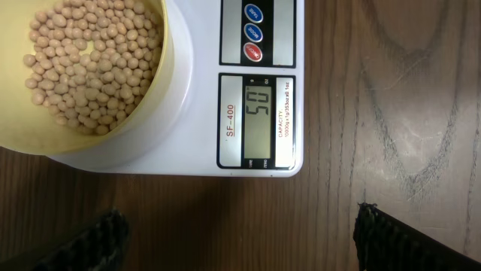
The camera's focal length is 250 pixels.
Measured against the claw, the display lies right.
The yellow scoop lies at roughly 127 mm from the camera.
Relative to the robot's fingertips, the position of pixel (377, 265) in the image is lower.
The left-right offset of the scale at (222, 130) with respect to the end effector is 13 mm left.
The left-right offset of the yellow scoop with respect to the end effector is 109 mm left.
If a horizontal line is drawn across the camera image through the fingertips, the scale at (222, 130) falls above it.
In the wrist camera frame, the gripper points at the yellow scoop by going up.
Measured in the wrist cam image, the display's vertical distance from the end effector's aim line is 7 mm up.
